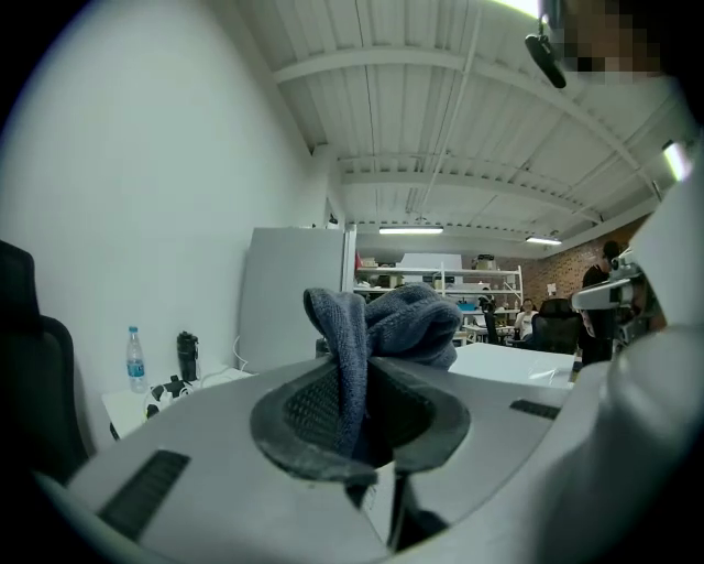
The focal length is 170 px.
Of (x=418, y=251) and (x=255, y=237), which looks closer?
(x=255, y=237)

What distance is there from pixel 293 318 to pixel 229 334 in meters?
0.391

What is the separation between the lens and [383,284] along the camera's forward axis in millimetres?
3713

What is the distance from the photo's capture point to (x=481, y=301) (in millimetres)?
3361

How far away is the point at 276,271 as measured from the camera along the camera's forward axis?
764mm

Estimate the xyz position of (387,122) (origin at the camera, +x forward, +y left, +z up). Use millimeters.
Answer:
(1338, -368, 1568)

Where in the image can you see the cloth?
(385, 321)

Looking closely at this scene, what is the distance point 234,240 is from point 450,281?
415.1 cm

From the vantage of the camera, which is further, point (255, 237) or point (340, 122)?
point (340, 122)

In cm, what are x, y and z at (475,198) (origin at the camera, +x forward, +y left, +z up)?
(228.0, -208.3, 128.5)

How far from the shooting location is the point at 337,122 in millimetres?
1373

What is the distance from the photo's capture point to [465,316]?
9.248 feet

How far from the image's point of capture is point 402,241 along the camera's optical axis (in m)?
3.669

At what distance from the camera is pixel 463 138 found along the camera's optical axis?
1314 mm

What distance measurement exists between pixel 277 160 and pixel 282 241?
779 millimetres

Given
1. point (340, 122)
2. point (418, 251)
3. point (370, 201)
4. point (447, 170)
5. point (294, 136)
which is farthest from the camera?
point (418, 251)

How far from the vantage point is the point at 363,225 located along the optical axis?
142.63 inches

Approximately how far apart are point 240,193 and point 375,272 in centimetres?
299.6
